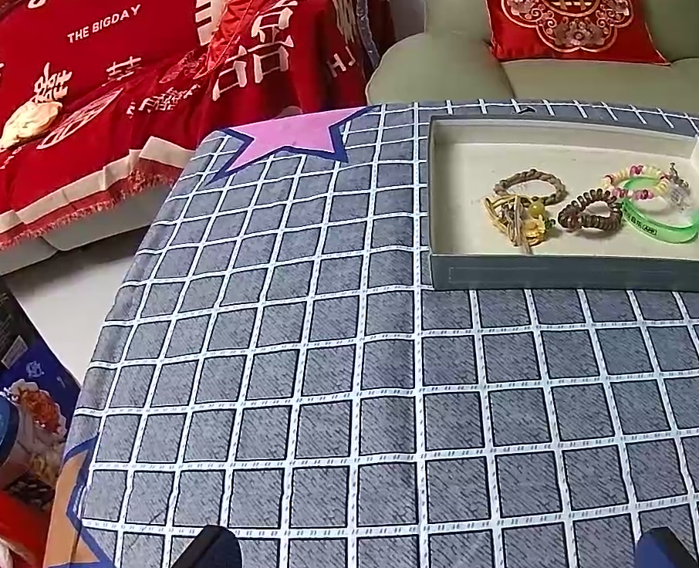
Euclidean pixel (529,246)–the grey shallow tray at (602,275): 6 centimeters.
pixel (567,33) depth value: 92 centimeters.
the red-covered sofa at (108,59) range from camera: 129 centimeters.
